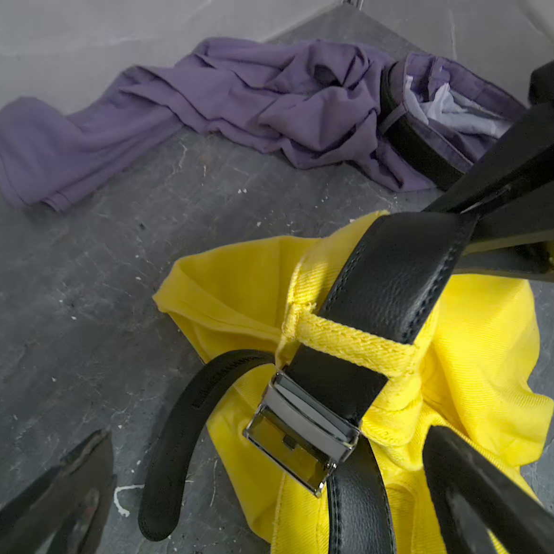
Query: Fingertips to the black belt at column 397, row 269, what's the distance? In meters, please.
Result: 0.072
